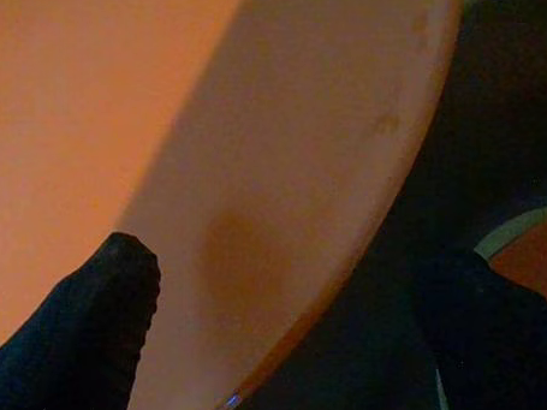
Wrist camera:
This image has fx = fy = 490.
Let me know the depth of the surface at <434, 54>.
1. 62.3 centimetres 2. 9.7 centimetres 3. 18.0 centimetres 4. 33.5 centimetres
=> 2
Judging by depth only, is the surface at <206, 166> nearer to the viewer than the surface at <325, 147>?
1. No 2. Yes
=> 1
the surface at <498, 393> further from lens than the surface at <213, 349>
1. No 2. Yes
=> 1
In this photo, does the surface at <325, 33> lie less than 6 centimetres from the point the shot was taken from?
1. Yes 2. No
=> 2
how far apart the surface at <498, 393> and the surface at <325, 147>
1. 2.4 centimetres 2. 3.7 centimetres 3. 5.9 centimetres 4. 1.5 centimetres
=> 3
